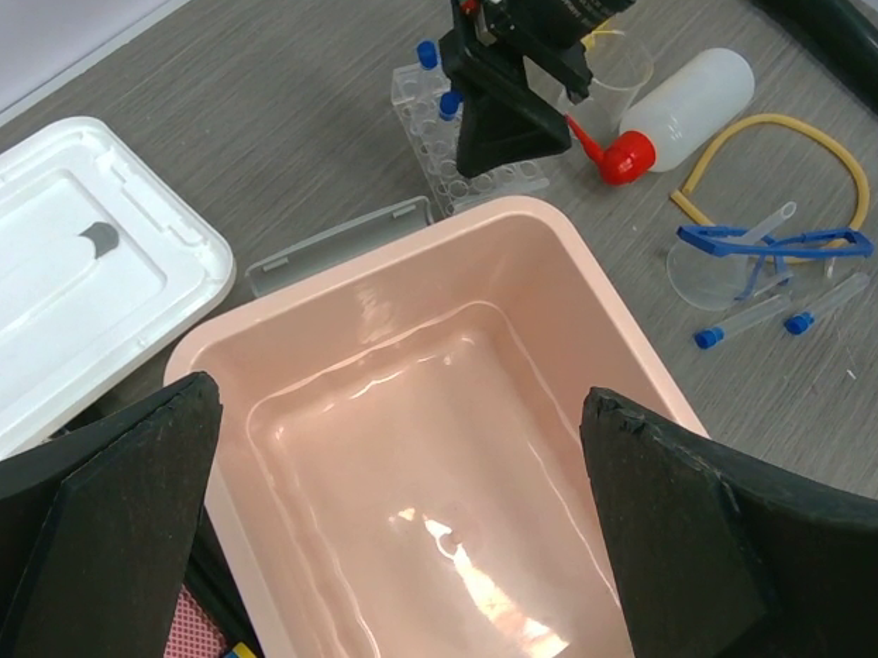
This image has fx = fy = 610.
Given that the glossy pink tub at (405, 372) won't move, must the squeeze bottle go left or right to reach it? Left.
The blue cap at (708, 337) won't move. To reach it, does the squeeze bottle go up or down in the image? Down.
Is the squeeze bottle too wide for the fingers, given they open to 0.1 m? No.
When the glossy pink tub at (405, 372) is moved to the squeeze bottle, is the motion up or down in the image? Up.
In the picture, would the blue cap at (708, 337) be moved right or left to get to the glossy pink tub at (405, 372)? Left.
